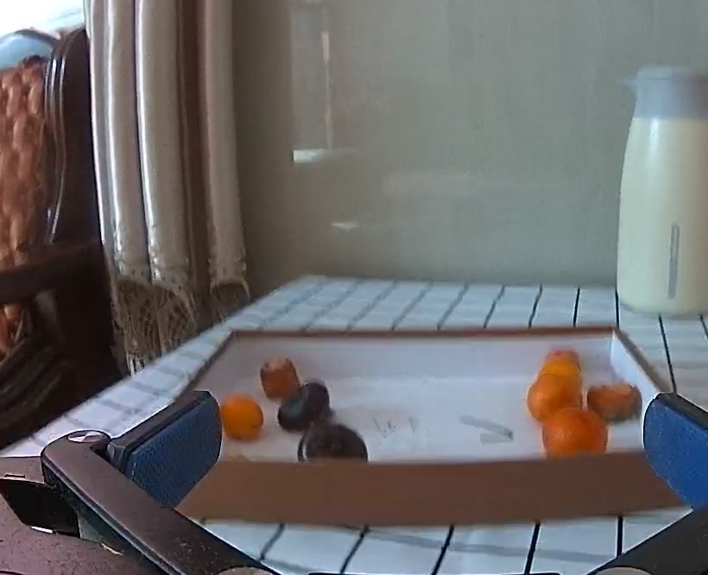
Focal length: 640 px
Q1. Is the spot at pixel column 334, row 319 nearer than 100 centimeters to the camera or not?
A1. yes

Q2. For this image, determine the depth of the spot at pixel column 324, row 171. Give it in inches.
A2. around 35.5 inches

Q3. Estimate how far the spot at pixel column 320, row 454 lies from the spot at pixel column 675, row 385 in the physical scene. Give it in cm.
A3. around 30.7 centimeters

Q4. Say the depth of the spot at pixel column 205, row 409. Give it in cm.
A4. around 13.4 centimeters

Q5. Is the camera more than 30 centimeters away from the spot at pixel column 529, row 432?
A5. yes

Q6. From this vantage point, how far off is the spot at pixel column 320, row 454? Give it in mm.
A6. around 390 millimeters

